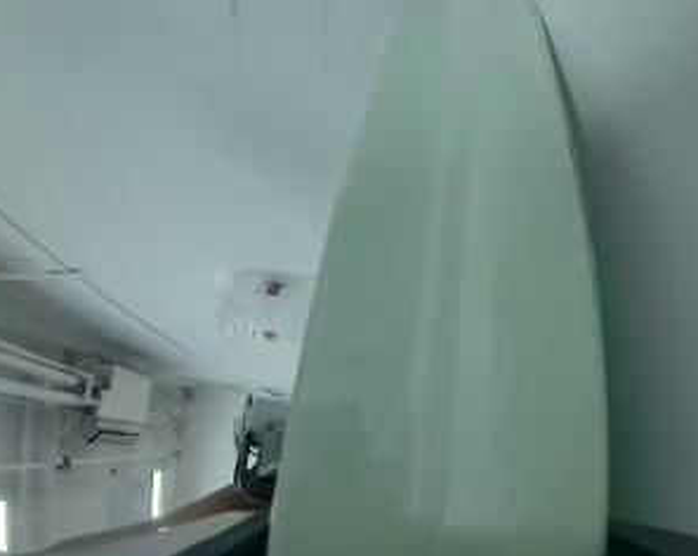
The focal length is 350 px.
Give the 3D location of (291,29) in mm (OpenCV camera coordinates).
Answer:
(-114, -455, 603)

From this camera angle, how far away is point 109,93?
2.363ft

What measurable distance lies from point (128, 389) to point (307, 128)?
11.816 ft

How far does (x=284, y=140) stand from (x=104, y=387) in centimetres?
325.0

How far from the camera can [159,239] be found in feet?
4.402

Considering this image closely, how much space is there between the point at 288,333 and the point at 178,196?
74.7 centimetres

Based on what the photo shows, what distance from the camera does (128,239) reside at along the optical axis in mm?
1335

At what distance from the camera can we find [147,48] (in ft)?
2.065

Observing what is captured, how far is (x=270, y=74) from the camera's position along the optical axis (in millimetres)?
698

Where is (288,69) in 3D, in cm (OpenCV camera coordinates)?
(-12.7, -42.0, 68.6)

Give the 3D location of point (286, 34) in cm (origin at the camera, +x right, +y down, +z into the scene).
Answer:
(-12.4, -45.1, 61.2)

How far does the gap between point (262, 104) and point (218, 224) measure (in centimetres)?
57.7

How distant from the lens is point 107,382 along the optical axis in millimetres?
3001

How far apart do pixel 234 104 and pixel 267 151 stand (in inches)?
6.38

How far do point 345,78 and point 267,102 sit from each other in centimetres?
18.3

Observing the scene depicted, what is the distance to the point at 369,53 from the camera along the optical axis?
63.9cm

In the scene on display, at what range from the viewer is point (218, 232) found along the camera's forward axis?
1.288 metres

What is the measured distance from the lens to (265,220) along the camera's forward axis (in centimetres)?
121.3
